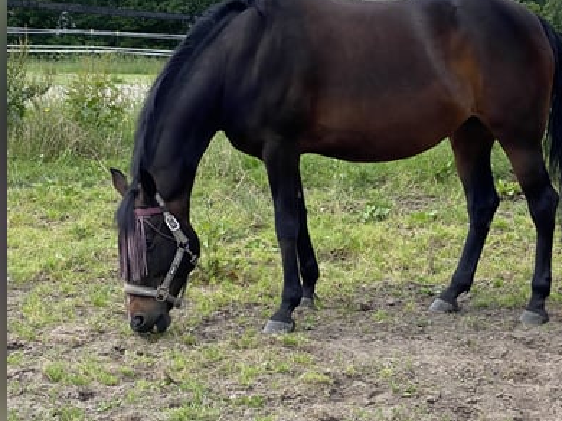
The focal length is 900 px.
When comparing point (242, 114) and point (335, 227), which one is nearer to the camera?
point (242, 114)

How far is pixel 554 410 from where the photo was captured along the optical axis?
3.67 metres

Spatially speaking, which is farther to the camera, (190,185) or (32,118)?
(32,118)

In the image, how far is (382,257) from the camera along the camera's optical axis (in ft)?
20.5

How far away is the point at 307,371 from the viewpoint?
4.21m

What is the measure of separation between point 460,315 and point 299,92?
1.56 m

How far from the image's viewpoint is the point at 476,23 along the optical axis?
5145 millimetres

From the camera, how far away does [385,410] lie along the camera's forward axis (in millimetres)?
3691

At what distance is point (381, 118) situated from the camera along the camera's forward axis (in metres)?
5.16

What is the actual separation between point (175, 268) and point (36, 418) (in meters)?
1.27

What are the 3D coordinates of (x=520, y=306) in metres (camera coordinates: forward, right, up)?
(5.29, 1.42, -0.57)

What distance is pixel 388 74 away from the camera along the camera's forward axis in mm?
5138

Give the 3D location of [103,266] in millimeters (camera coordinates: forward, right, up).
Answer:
(5979, -1166, -366)

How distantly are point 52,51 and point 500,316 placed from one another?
12.2m

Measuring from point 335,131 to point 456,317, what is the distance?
4.15 feet

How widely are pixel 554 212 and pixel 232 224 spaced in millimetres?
2621

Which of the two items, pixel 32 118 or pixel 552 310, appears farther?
pixel 32 118

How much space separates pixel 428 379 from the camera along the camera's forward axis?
13.3ft

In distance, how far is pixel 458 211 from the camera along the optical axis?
7.41 metres

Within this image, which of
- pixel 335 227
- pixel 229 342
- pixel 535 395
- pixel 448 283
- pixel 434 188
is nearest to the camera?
pixel 535 395

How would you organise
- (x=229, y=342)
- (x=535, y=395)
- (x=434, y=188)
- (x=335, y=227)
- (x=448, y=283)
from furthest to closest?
(x=434, y=188), (x=335, y=227), (x=448, y=283), (x=229, y=342), (x=535, y=395)

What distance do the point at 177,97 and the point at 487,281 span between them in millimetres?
2329

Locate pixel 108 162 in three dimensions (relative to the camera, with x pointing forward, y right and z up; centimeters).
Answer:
(882, -166, 46)
